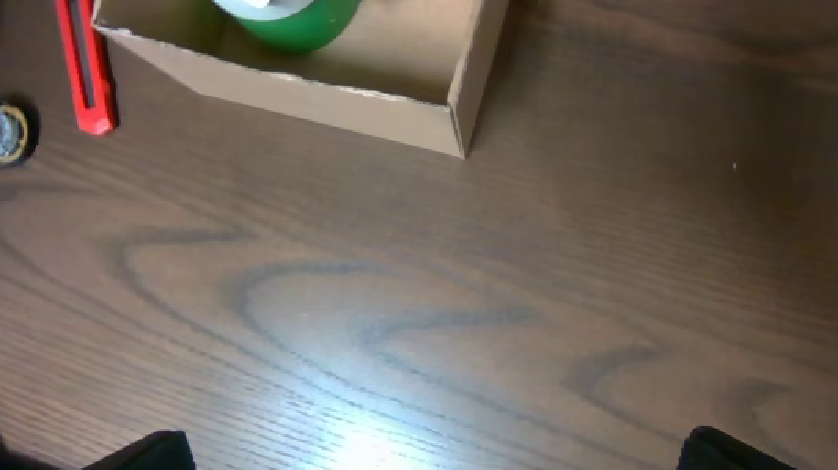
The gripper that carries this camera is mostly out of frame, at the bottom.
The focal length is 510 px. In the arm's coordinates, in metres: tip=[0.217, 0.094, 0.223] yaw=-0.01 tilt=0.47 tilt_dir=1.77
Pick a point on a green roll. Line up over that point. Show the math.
Green roll: at (291, 33)
Going straight down, the gripper lands at: (473, 348)
Error right in the image ≈ -0.109 m
Error up in the image ≈ 0.192 m
Image right, in the arm's axes = (cos(yaw), sin(yaw)) = (cos(-0.01), sin(-0.01)) = (1.000, -0.010)
Image up, in the arm's axes = (-sin(yaw), cos(yaw)) = (0.010, 1.000)
Move = error right · image right + error up · image up = -0.109 · (1.000, -0.010) + 0.192 · (0.010, 1.000) = (-0.107, 0.193) m
New position = tip + move = (0.217, 0.094) + (-0.107, 0.193) = (0.110, 0.287) m
Distance to move = √((-0.107)² + 0.193²) = 0.221 m
Lined up before moving (within 0.02 m)? 0.221 ≥ 0.02, so no
